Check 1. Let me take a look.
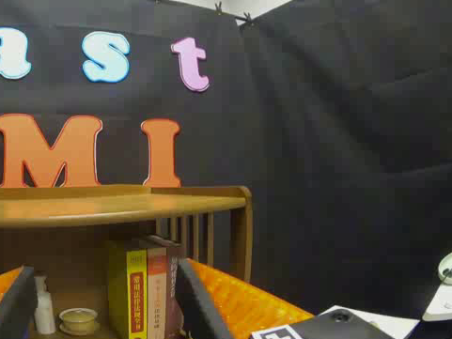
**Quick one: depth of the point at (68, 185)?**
That's 91.8 cm.

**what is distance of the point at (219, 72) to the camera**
Roughly 146.3 cm.

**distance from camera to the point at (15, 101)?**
Approximately 83.1 cm.

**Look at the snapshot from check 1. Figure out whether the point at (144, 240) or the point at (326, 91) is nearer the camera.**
It looks like the point at (144, 240) is nearer.

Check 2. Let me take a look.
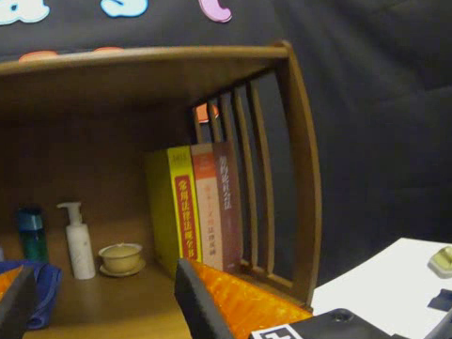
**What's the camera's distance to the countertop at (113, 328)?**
About 37.7 cm from the camera.

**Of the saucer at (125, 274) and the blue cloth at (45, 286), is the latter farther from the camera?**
no

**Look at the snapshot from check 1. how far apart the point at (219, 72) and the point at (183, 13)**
The distance is about 41.1 cm.

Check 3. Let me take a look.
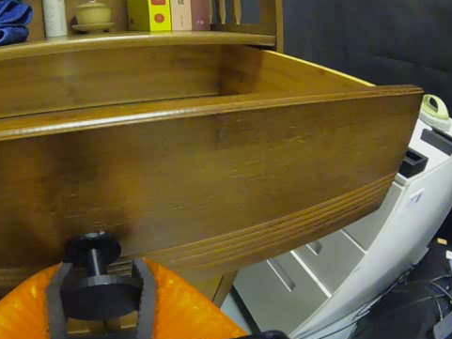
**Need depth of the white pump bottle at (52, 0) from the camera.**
Close to 46.2 cm.

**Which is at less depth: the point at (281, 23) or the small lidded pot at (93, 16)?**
It looks like the point at (281, 23) is nearer.

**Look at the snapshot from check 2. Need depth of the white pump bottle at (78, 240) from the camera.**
Close to 57.1 cm.

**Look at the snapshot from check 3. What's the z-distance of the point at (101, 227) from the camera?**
Roughly 12.8 cm from the viewpoint.

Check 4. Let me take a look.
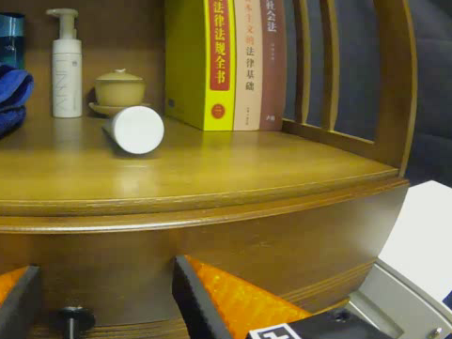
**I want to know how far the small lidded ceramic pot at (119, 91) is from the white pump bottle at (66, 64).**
They're about 9.8 cm apart.

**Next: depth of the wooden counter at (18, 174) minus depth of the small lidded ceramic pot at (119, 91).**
I'd say -23.0 cm.

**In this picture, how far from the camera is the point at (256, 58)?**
Maybe 37.5 cm.

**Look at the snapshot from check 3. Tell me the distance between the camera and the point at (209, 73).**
Roughly 47.3 cm.

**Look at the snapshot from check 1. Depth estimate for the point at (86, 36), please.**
It's 103.9 cm away.

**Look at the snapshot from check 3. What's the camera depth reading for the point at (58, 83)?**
Approximately 36.4 cm.

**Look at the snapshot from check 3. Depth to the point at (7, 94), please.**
It's about 33.3 cm away.

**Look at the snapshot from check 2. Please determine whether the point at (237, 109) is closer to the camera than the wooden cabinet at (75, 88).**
no

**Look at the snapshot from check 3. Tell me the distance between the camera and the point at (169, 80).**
The point at (169, 80) sits about 44.5 cm away.

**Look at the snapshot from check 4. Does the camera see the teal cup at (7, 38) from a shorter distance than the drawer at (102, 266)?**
no

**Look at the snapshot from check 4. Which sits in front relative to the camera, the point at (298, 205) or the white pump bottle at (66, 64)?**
That would be the point at (298, 205).

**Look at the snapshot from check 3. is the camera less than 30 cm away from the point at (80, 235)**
yes

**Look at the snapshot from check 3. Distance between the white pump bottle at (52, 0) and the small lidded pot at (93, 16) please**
Straight line: 10.3 cm.

